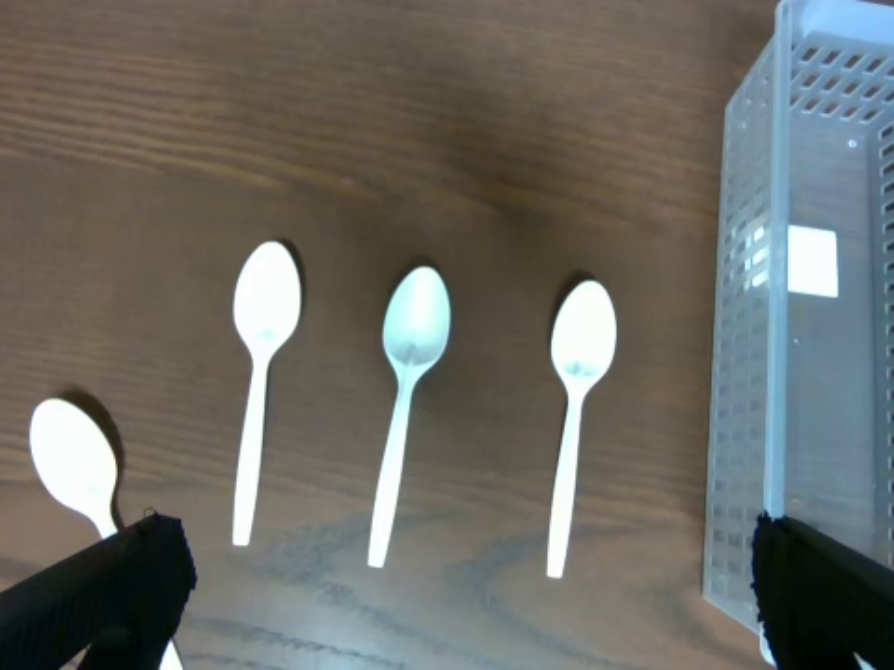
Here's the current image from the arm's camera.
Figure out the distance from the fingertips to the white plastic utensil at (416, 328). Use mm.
About 254 mm.
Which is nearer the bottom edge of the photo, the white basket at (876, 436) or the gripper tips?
The gripper tips are nearer the bottom of the photo than the white basket at (876, 436).
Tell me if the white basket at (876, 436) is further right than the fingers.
yes
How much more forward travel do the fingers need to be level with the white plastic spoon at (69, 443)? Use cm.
Roughly 19.1 cm ahead of the tips.
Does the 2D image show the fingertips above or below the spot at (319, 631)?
In the 2D image, the fingertips are above the spot at (319, 631).
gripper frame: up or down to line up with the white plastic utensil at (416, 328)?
Shift down.
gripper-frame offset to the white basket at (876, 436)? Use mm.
The fingertips will meet the white basket at (876, 436) after a gripper-frame move of 248 mm right, 141 mm down and 228 mm forward.
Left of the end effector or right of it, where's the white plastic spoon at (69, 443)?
That's left.
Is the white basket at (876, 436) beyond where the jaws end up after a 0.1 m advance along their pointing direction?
yes
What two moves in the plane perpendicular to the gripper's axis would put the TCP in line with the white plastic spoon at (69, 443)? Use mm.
Move the gripper 211 mm left and 121 mm down.
